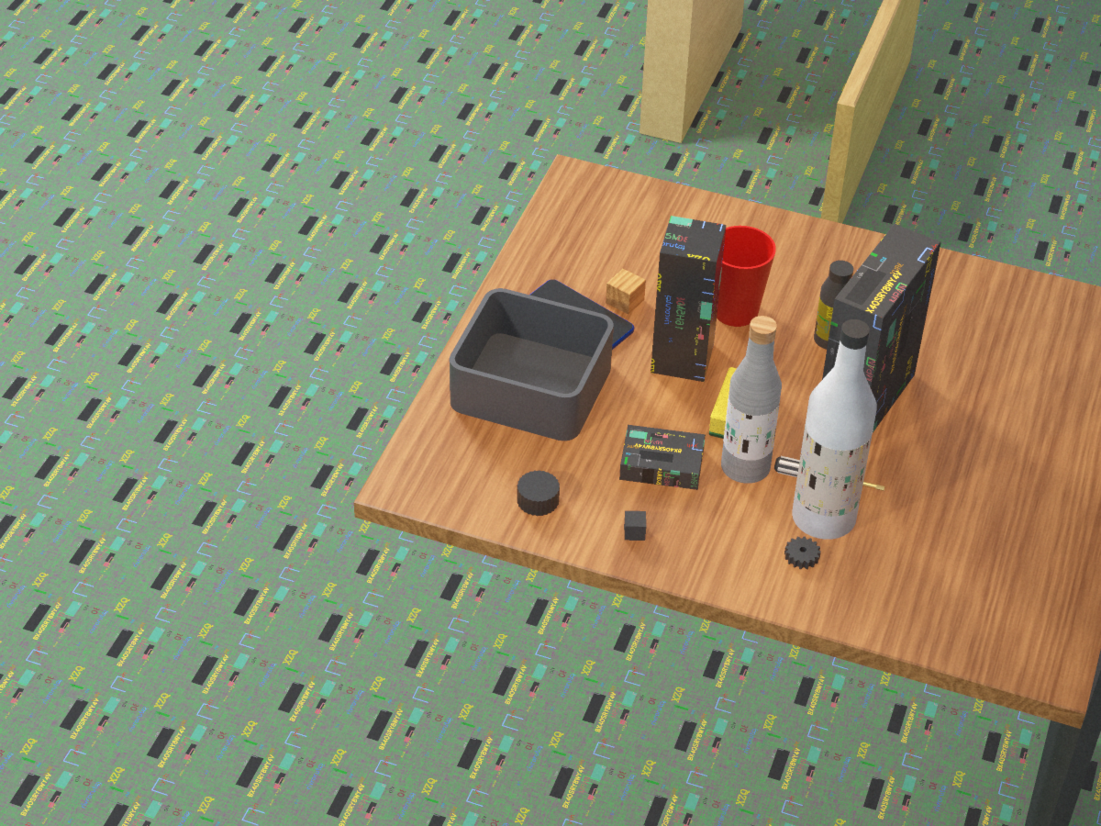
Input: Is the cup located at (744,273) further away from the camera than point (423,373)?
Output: no
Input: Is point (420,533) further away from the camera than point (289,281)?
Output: no
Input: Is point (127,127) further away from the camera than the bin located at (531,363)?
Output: yes
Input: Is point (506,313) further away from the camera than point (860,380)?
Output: yes
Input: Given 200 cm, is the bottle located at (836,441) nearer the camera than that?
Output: no
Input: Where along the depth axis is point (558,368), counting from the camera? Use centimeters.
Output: 269 cm
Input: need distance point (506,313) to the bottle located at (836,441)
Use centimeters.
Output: 52 cm
